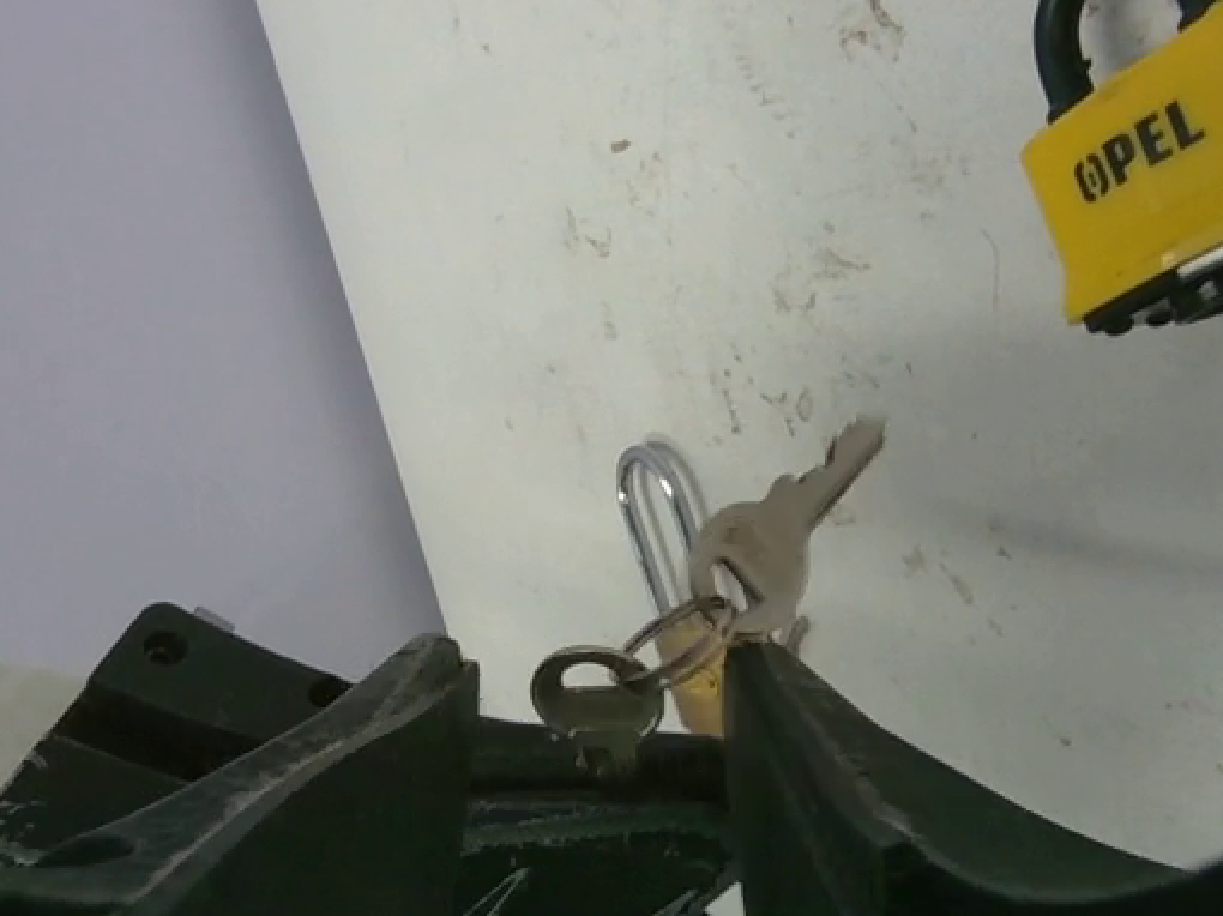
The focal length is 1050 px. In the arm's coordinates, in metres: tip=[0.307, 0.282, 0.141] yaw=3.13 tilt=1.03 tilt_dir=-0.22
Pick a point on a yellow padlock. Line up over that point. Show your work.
Yellow padlock: pixel (1205, 164)
Spot straight below the gripper: (1175, 390)
Offset right in the picture ≈ 0.003 m
Offset up in the picture ≈ 0.051 m
Picture right, in the arm's axes = (cos(yaw), sin(yaw)) = (cos(3.13), sin(3.13)) = (-1.000, 0.012)
Picture up, in the arm's axes = (-sin(yaw), cos(yaw)) = (-0.012, -1.000)
Move = offset right × picture right + offset up × picture up = 0.003 × (-1.000, 0.012) + 0.051 × (-0.012, -1.000) = (-0.004, -0.051) m
Goal = tip + move = (0.307, 0.282) + (-0.004, -0.051) = (0.303, 0.231) m
Length of the move = √((-0.004)² + (-0.051)²) = 0.051 m
Lined up already (within 0.02 m)? 0.051 ≥ 0.02, so no
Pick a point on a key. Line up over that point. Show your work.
Key: pixel (598, 715)
Spot straight below the gripper: (1175, 390)
Offset right in the picture ≈ 0.001 m
Offset up in the picture ≈ -0.012 m
Picture right, in the arm's axes = (cos(yaw), sin(yaw)) = (cos(3.13), sin(3.13)) = (-1.000, 0.012)
Picture up, in the arm's axes = (-sin(yaw), cos(yaw)) = (-0.012, -1.000)
Move = offset right × picture right + offset up × picture up = 0.001 × (-1.000, 0.012) + (-0.012) × (-0.012, -1.000) = (-0.001, 0.012) m
Goal = tip + move = (0.307, 0.282) + (-0.001, 0.012) = (0.306, 0.294) m
Length of the move = √((-0.001)² + 0.012²) = 0.012 m
Lined up already (within 0.02 m)? 0.012 < 0.02, so yes
